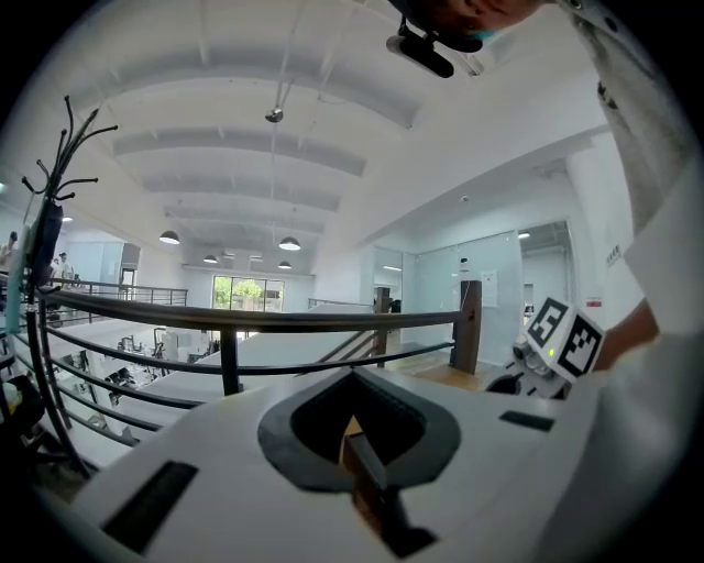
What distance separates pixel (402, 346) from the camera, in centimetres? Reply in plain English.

Relative to the camera, pixel (402, 346) sits at a depth of 420.2 cm.

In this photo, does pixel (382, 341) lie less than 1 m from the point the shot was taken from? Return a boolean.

false

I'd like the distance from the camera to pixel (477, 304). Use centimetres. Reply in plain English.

Relative to the camera, pixel (477, 304) sits at a depth of 129.6 cm.

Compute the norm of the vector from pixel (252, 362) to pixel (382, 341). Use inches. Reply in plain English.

The Euclidean distance from pixel (252, 362) to pixel (382, 341) measures 77.2 in.

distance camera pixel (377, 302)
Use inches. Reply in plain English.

The estimated depth of pixel (377, 302) from the camera is 106.2 in.

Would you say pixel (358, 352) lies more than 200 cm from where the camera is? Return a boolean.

true

